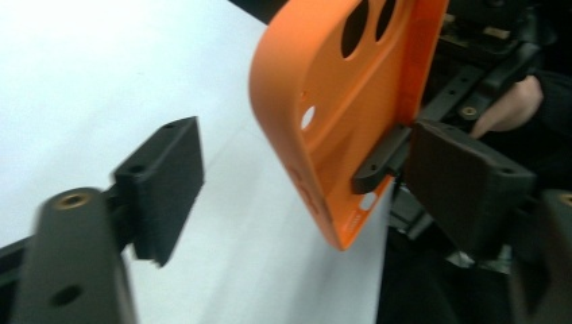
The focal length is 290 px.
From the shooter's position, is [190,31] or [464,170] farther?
[190,31]

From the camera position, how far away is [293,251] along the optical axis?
26.8 centimetres

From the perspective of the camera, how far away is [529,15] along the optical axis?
0.157m

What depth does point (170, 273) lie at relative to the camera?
8.50 inches

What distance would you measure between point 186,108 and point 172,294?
19.0 centimetres

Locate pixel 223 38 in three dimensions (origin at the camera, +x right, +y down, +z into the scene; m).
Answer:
(-0.091, -0.180, 0.425)

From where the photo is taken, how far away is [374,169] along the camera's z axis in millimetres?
148

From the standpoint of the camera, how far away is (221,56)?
39.7 centimetres

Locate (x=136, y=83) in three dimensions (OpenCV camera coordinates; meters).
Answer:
(-0.158, -0.084, 0.309)

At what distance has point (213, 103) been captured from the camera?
0.338 m

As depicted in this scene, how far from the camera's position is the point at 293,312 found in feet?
0.774

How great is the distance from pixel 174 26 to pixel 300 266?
349 mm

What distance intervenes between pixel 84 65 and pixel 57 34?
0.166 feet

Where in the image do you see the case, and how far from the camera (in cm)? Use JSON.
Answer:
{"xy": [337, 101], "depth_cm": 11.0}

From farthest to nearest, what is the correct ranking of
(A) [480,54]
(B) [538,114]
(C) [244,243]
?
(C) [244,243]
(B) [538,114]
(A) [480,54]

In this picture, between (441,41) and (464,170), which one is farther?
(441,41)

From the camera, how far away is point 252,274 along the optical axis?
0.789ft

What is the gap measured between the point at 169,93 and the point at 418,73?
26.5 centimetres
